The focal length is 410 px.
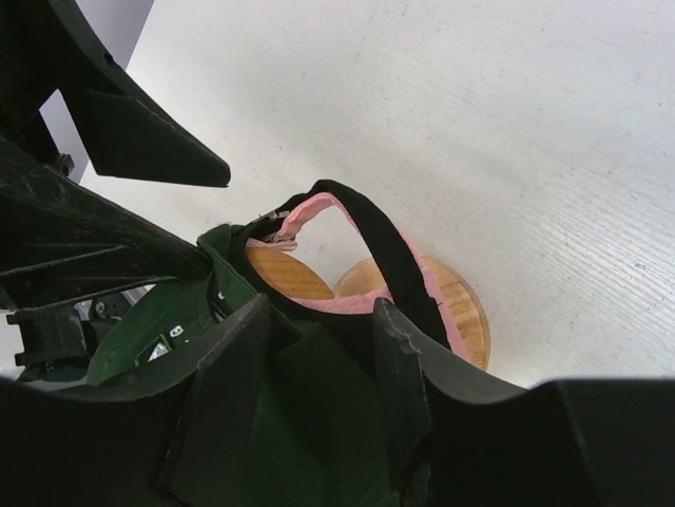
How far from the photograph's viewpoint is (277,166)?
463 millimetres

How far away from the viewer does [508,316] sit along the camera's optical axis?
335 mm

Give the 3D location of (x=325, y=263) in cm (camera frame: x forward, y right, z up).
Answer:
(42.5, -1.3, -0.4)

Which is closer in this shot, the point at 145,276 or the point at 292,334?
the point at 292,334

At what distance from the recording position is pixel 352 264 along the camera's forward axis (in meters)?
0.409

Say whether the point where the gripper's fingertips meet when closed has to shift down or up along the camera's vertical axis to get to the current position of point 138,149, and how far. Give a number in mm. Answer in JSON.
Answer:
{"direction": "up", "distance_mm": 76}

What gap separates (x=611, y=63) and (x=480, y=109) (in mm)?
97

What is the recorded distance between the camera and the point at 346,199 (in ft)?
0.619

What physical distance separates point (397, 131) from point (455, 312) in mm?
179

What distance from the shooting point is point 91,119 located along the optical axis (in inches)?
8.19

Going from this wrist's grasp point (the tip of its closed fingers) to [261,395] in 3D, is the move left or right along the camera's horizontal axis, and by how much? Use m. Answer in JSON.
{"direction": "left", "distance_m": 0.021}

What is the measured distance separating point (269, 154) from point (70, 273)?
0.320 meters

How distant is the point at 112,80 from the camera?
196mm

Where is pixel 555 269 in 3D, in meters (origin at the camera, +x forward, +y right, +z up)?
(0.319, 0.169, -0.008)

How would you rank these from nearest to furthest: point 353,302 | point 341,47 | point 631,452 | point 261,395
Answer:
point 631,452, point 261,395, point 353,302, point 341,47

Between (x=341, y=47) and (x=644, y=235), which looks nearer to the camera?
(x=644, y=235)

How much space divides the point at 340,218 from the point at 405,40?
7.10 inches

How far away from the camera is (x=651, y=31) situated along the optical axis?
0.296 meters

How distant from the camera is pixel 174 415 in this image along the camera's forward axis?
0.065 meters

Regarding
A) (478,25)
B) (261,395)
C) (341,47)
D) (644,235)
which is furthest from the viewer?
(341,47)

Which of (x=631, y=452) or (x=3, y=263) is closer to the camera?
(x=631, y=452)

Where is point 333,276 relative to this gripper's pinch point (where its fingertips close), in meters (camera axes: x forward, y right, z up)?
(0.270, 0.002, 0.000)

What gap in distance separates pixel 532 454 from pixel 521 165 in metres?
0.340

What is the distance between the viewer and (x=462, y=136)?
36.1 centimetres

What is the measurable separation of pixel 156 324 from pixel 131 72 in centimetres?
58.1

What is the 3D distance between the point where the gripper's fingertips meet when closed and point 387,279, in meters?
0.039

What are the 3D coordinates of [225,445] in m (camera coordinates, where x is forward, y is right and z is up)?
(0.093, -0.026, -0.042)
